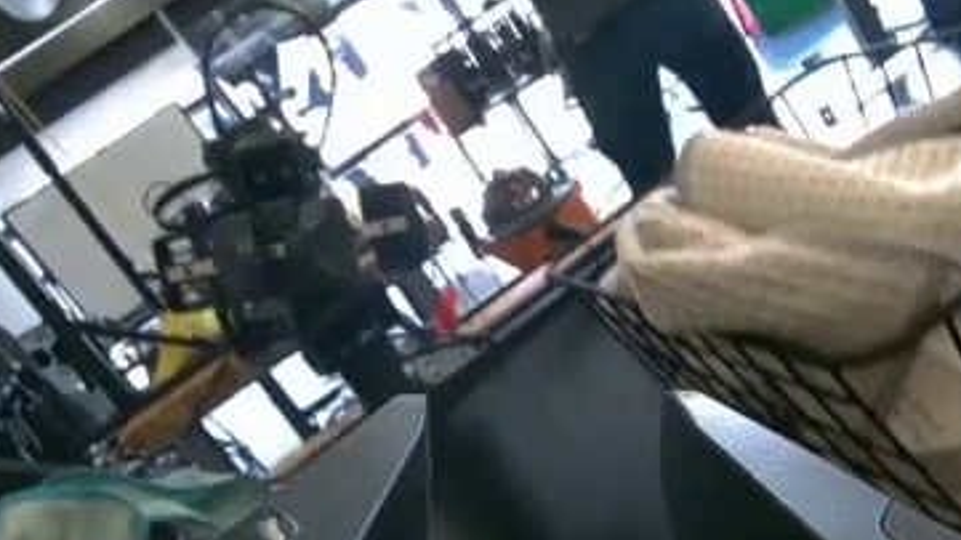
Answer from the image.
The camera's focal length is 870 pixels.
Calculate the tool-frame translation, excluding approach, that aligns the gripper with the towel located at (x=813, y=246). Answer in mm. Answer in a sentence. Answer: The sideways and vertical offset from the gripper's axis to the towel located at (x=813, y=246) is 85 millimetres right and 20 millimetres down.
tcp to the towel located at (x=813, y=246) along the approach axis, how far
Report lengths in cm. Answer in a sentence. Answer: Along where the gripper points, the separation between its tips and the towel located at (x=813, y=246) is 14.6 centimetres.
